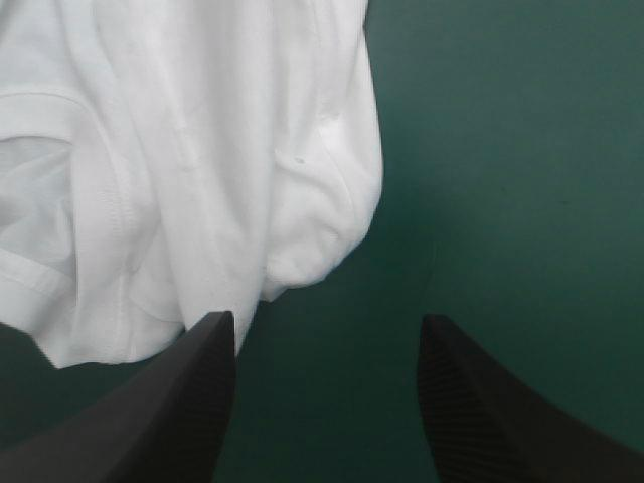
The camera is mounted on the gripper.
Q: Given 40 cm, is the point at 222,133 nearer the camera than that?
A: Yep.
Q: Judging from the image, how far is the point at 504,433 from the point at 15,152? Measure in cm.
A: 22.5
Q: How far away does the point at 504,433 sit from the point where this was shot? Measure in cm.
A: 7.2
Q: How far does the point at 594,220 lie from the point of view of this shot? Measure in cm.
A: 20.8
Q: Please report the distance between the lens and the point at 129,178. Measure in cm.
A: 21.6
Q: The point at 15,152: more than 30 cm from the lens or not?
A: Nope.
